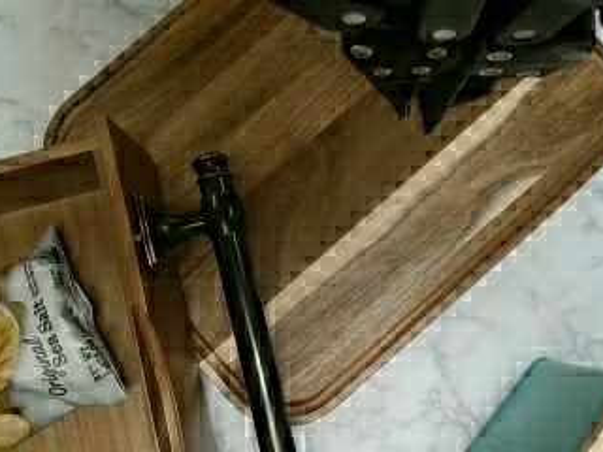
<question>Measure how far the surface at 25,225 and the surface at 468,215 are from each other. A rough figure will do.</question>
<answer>13 in</answer>
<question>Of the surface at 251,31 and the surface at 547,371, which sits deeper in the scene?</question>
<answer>The surface at 251,31</answer>
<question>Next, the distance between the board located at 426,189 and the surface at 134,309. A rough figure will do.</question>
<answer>9 in</answer>
